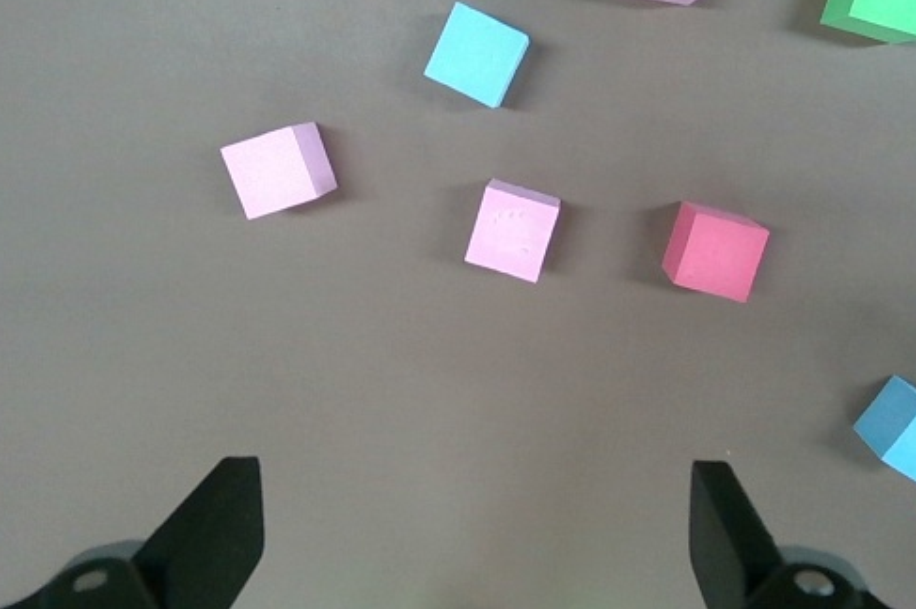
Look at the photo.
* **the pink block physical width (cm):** 7.8
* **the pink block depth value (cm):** 56.9
